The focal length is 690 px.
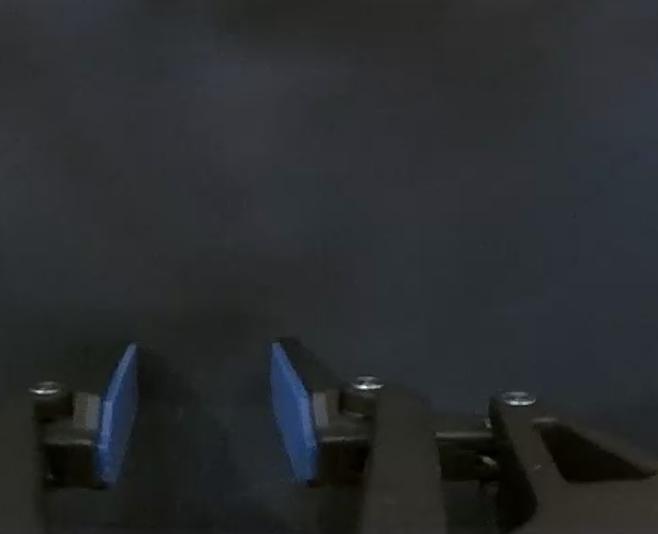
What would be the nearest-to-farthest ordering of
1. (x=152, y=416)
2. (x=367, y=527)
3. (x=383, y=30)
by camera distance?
(x=367, y=527)
(x=152, y=416)
(x=383, y=30)

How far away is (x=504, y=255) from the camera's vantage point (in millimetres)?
179

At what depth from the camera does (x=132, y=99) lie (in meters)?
0.170

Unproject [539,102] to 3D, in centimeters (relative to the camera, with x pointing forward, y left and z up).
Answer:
(19.1, -6.2, 4.6)

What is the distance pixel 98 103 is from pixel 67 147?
14 mm

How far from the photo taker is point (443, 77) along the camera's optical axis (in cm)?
18.7

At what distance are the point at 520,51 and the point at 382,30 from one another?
43 mm

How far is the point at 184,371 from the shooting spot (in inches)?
5.69

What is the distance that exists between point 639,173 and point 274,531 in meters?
0.138

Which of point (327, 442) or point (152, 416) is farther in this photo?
point (152, 416)

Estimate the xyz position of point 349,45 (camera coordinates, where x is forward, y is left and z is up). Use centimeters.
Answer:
(18.3, -0.7, 6.0)

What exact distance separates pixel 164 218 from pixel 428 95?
3.13 inches

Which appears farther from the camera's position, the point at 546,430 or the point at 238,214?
the point at 238,214

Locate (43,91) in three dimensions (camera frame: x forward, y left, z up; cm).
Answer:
(16.6, 7.4, 4.6)

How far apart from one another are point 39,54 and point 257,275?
8.4 centimetres

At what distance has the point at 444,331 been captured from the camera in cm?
17.2

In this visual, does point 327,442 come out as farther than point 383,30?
No

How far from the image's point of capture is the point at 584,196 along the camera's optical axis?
0.185 meters

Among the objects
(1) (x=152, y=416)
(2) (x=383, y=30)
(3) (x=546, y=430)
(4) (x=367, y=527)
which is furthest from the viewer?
(2) (x=383, y=30)

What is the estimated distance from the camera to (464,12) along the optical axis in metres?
0.189

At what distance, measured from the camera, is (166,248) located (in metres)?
0.159

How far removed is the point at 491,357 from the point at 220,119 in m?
0.092

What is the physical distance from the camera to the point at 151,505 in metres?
0.137
